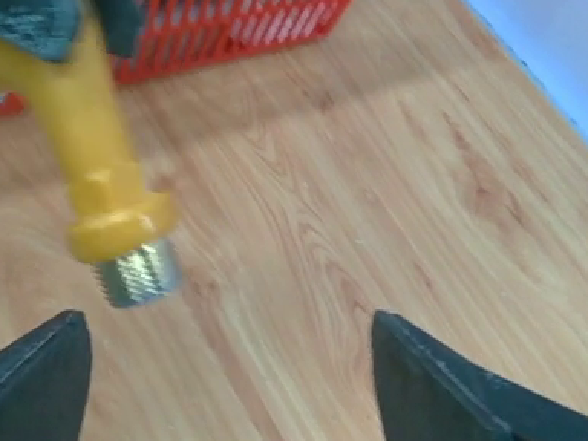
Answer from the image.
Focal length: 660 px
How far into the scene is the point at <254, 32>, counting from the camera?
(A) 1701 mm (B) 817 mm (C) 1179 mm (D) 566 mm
(D) 566 mm
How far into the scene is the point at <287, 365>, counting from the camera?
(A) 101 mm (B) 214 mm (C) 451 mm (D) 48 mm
(C) 451 mm
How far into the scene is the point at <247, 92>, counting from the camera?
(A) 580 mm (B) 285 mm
(A) 580 mm
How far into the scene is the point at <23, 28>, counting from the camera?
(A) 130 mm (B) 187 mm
(A) 130 mm
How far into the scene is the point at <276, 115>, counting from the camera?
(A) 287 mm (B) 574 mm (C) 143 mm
(B) 574 mm
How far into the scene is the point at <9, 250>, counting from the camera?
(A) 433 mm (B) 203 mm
(A) 433 mm
